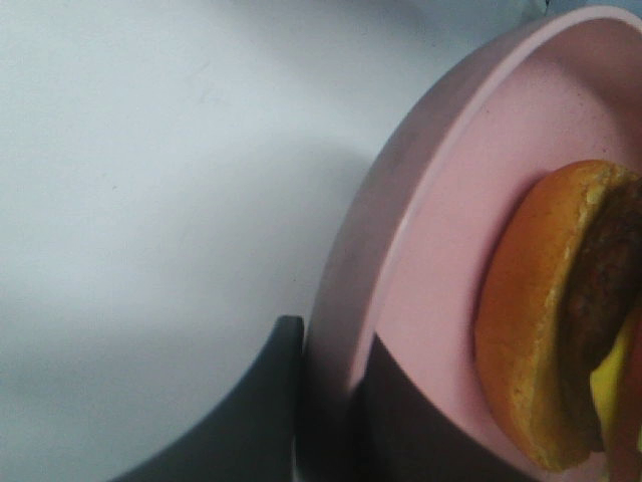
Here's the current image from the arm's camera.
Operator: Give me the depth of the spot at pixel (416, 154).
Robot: Roughly 92 millimeters from the viewpoint.
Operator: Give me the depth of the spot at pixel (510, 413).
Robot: Roughly 144 millimeters from the viewpoint.
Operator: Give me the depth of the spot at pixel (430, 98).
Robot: Roughly 102 millimeters from the viewpoint.
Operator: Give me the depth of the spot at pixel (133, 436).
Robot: Roughly 208 millimeters from the viewpoint.
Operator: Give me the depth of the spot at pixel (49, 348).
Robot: Roughly 183 millimeters from the viewpoint.
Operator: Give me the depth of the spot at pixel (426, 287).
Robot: Roughly 138 millimeters from the viewpoint.
